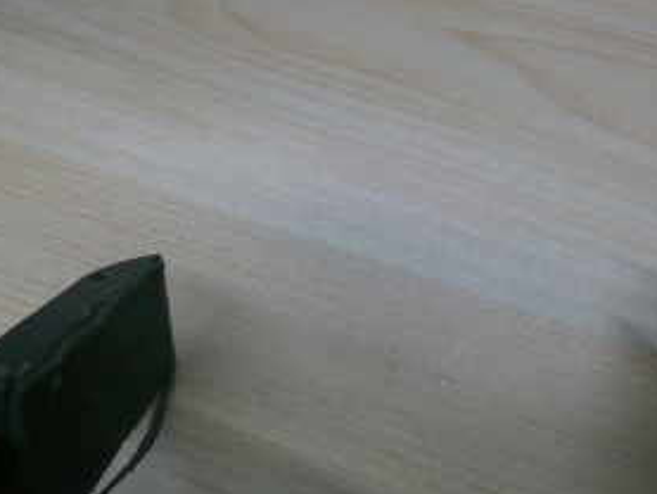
Guess how far the point at (217,157) is from the lens. Answer in centimeters.
Answer:
12.2
Distance from the point at (183,103) to the point at (584,321) in centimeters?
Answer:
10.5
Determine whether the point at (183,103) or the point at (228,454) is closer to the camera.
Answer:
point at (228,454)
How far from the camera would you say the point at (290,124) is in centimeters?
Answer:
12.5
